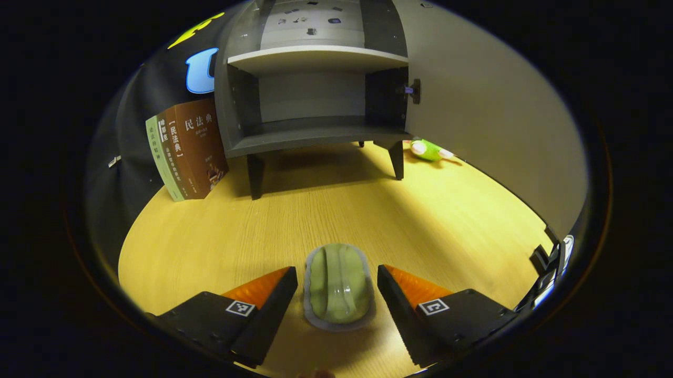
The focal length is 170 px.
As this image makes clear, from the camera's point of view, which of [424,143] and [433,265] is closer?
[433,265]

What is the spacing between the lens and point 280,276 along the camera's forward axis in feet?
0.398

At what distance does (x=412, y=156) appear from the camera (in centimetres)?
48.4

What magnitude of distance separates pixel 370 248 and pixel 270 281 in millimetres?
151

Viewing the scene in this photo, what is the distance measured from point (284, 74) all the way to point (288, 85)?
0.046 metres

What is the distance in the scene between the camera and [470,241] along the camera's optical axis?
0.671 ft

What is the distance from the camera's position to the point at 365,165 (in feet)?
1.425

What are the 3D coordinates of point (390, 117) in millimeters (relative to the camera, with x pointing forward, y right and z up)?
(350, 132, 199)

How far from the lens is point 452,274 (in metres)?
0.163

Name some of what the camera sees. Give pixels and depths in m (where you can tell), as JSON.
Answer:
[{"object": "worktop", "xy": [221, 236], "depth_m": 0.237}, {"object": "cabinet", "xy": [294, 139], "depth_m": 0.259}, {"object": "books", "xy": [186, 149]}]

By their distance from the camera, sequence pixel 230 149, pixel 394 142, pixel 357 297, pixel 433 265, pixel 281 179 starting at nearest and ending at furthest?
pixel 357 297 → pixel 433 265 → pixel 230 149 → pixel 394 142 → pixel 281 179

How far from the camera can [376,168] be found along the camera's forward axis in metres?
0.420

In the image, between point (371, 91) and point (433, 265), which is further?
point (371, 91)

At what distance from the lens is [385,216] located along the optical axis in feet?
0.904

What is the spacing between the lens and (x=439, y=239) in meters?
0.222

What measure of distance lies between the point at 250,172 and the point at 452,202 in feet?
1.400

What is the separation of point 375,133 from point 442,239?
0.236 metres

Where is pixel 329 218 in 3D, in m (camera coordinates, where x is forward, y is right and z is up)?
(0.277, -0.010, -0.052)
